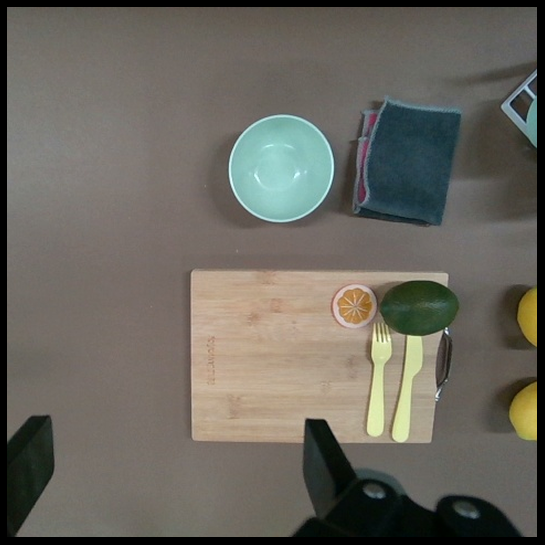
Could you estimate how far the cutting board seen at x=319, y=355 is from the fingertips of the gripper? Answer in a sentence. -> The Euclidean distance from the gripper fingertips to the cutting board seen at x=319, y=355 is 43.3 cm.
